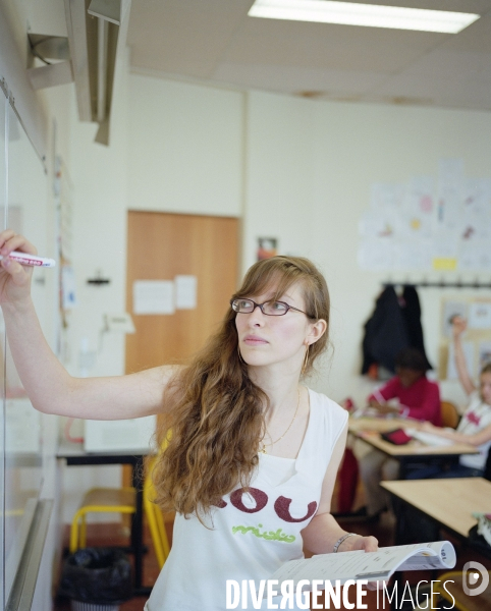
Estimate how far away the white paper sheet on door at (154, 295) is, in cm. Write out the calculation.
Endpoints: (132, 297), (174, 297)
Actual size ≈ 30.4 cm
Size in the image = 174 - 132 = 42 px
Focal length ≈ 610 px
Distance from the camera = focal length * actual size / size in the image = 610 * 30.4 / 42 = 441.5 cm
